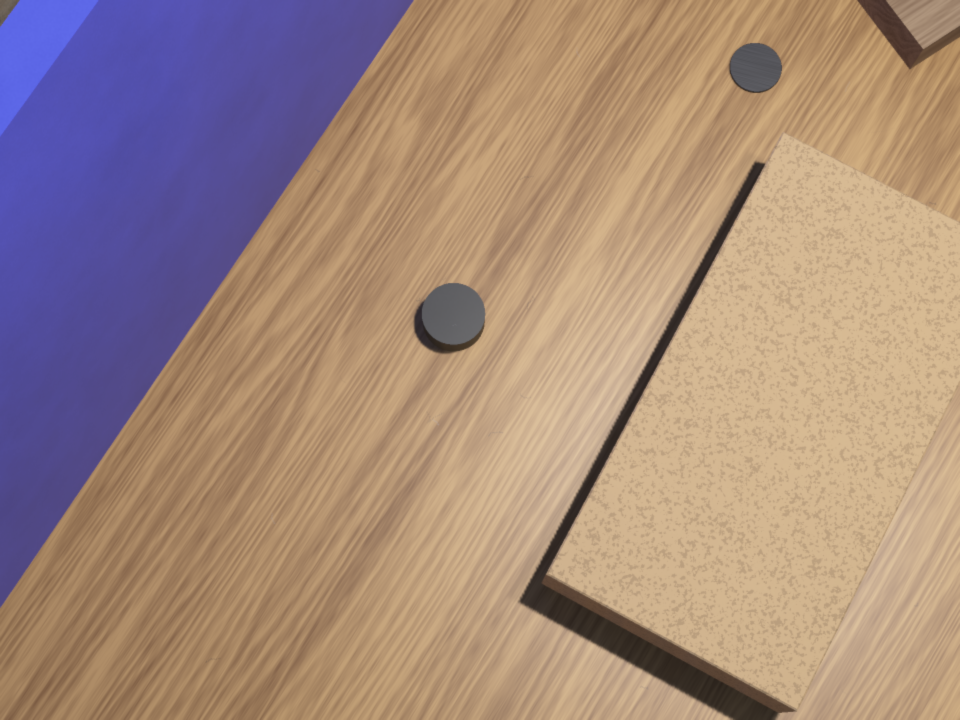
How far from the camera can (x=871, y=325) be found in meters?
0.787

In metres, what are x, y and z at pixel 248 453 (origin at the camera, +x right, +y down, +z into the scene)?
(-0.108, 0.044, 0.819)

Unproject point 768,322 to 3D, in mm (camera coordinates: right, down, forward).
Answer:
(129, -17, 787)

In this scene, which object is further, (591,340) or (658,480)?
(591,340)

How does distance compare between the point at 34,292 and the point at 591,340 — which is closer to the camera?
the point at 34,292

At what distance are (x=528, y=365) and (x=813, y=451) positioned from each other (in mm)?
141

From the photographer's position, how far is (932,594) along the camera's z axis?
80.8 cm

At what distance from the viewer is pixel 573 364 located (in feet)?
2.721

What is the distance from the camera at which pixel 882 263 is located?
0.793 metres

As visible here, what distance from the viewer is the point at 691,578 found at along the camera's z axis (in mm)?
762

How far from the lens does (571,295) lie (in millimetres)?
837

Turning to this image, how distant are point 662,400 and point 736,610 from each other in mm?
97

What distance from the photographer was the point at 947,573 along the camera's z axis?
81.1cm

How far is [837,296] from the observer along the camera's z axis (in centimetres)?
79.0

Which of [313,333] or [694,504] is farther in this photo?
[313,333]

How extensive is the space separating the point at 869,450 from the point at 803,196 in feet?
0.391

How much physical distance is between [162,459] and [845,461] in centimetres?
31.1
